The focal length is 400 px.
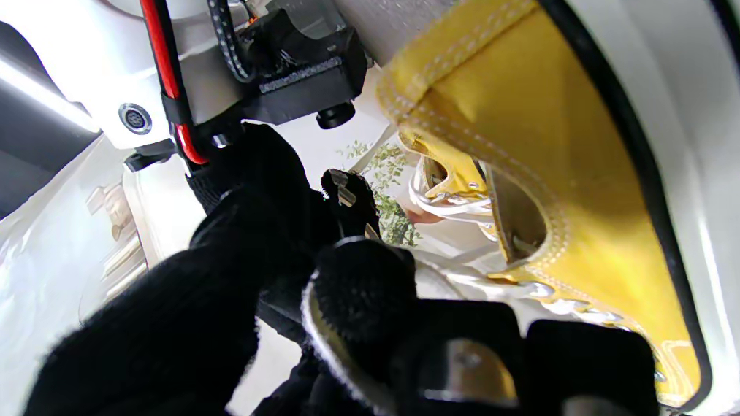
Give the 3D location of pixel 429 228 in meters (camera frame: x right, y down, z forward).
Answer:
(0.081, 0.029, 0.550)

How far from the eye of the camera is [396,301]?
7.2 centimetres

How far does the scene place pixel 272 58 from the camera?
15.1 cm

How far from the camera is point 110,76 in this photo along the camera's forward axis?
0.154 m

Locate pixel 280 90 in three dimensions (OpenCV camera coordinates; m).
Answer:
(-0.035, -0.046, 0.159)

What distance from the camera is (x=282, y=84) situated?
15.7 centimetres

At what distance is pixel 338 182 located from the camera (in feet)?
0.729

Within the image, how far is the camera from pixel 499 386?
0.057m

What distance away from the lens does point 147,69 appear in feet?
0.500

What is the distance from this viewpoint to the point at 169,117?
0.509 ft

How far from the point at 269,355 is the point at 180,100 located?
0.440 m

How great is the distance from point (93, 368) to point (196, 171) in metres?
0.131

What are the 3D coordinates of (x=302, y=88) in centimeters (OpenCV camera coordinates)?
(-2.7, -4.7, 15.8)

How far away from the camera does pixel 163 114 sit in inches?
6.19

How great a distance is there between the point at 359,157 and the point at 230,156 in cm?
49.6
